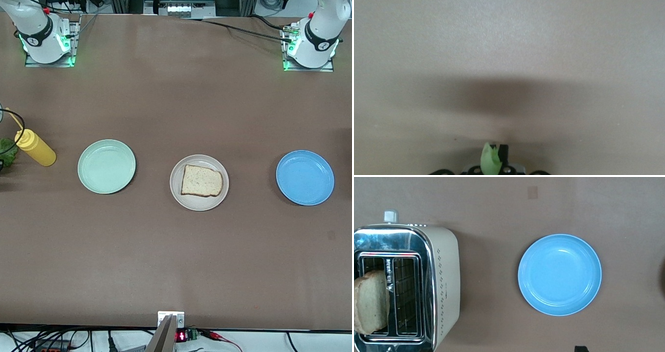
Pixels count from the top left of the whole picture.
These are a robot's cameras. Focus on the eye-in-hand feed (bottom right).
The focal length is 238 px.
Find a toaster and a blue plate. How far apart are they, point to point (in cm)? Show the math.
Toaster: at (439, 285), depth ≈ 42.8 cm
Blue plate: at (560, 275), depth ≈ 58.2 cm
Offset in the image plane ≈ 24.5 cm
Depth offset = 58.2 - 42.8 = 15.4 cm
Straight-line distance = √(offset in the image plane² + depth offset²) = √(24.5² + 15.4²) = 28.9 cm
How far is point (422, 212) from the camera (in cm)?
56.8
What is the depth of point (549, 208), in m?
0.565
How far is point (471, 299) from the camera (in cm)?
59.7
